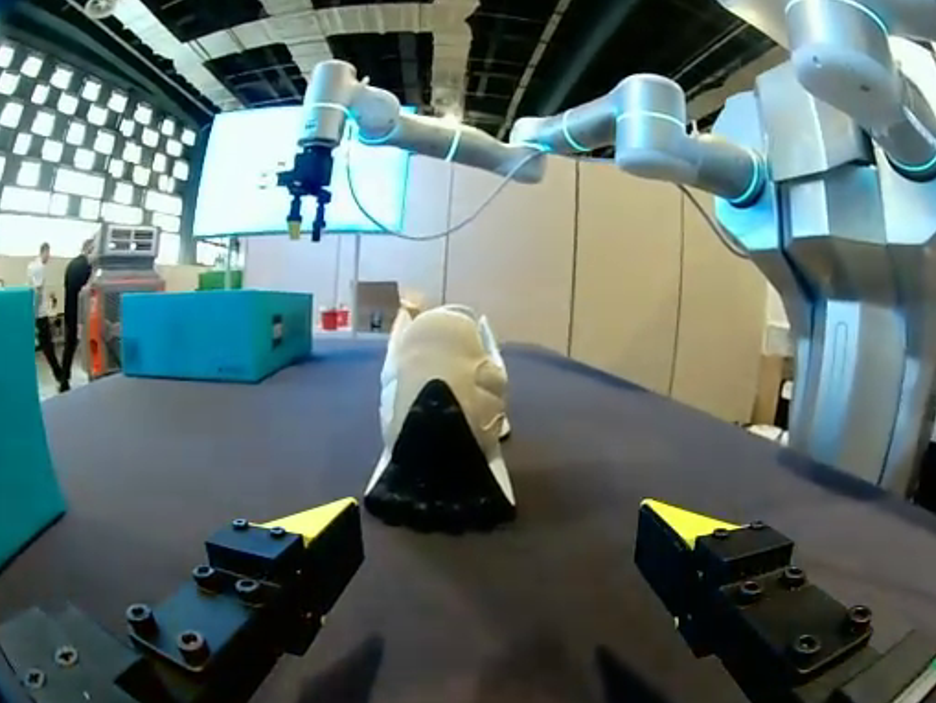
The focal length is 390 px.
To make the shoebox at pixel (238, 335)'s bounding box enclose the shoe at pixel (442, 477) as well, do you extend it on the right or left side?
Options: right | left
right
For which would a laser rangefinder at the camera measure a longer light flight time: the shoebox at pixel (238, 335) or the shoe at pixel (442, 477)?
Options: the shoebox | the shoe
the shoebox
To list the shoe at pixel (442, 477) after the shoebox at pixel (238, 335) when naming things across the image from one edge to the other, which edge, left or right, do you begin at?
Options: right | left
left
Suppose someone insists the shoe at pixel (442, 477) is not closer to the camera than the shoebox at pixel (238, 335). Are they wrong or right?
Options: wrong | right
wrong
